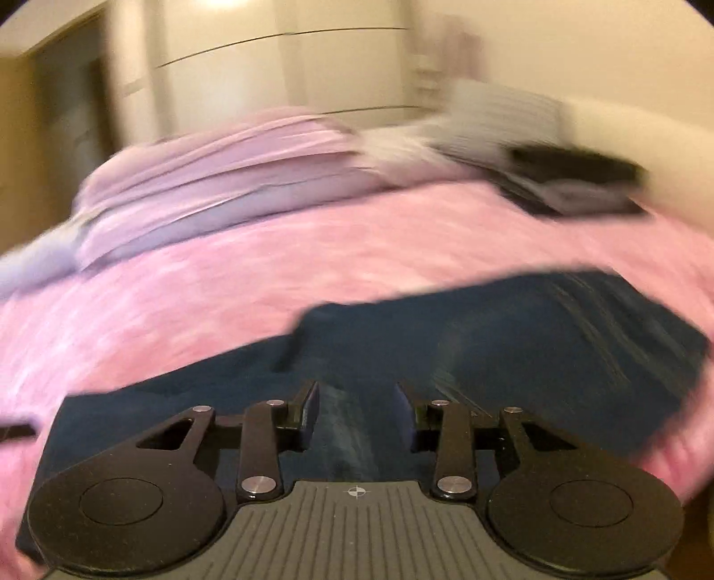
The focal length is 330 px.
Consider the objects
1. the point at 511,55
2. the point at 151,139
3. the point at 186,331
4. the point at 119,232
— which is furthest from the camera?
the point at 151,139

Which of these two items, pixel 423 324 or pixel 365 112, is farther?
pixel 365 112

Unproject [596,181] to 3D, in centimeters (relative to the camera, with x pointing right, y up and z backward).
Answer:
(49.8, 26.7, -51.7)

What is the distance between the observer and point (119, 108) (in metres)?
1.437

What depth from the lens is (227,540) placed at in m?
0.041

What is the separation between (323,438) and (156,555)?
0.178 m

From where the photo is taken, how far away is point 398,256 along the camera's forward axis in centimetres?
49.5

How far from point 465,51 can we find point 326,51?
3.029 ft

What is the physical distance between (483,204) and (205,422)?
0.726 metres

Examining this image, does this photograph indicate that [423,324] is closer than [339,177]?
Yes

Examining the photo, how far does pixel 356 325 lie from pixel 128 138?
2.240 m

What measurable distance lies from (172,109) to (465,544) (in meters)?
2.387

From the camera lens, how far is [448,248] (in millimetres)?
500

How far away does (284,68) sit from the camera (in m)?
1.685

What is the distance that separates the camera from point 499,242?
1.636 feet

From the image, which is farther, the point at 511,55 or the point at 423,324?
the point at 511,55

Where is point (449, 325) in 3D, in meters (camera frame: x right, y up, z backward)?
(0.078, -0.013, -0.271)

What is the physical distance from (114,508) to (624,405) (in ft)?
0.870

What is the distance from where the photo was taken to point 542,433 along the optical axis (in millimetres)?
74

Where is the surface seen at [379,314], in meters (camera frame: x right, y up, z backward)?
(0.021, -0.004, -0.305)

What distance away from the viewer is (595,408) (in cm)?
17.5

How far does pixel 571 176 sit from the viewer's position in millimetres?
530

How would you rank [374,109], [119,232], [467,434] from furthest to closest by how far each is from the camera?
1. [374,109]
2. [119,232]
3. [467,434]
